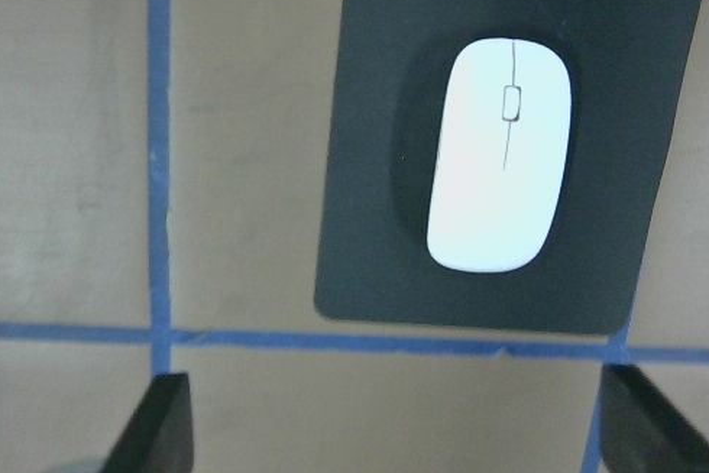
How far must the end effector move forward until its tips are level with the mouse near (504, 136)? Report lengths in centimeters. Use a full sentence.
For the fingertips to be even with the mouse near (504, 136), the arm must advance 13.9 cm.
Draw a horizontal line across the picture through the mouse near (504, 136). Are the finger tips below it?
Yes.
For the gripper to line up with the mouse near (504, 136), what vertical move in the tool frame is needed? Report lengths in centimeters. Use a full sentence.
According to the wrist camera, the mouse near (504, 136) sits relative to the claw's center line at 4.6 cm up.
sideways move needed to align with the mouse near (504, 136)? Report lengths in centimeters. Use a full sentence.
The lateral move that lines the hand up with the mouse near (504, 136) is 5.8 cm right.
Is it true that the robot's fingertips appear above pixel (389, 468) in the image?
Yes.
